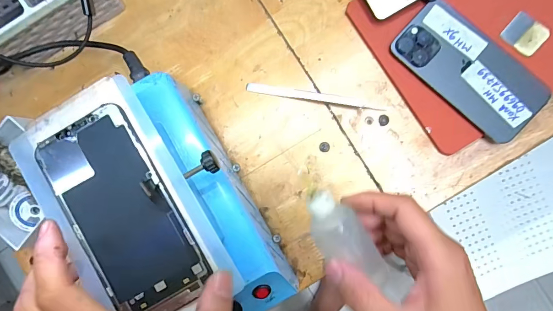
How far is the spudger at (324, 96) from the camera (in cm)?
38.1
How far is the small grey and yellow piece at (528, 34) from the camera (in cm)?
36.3
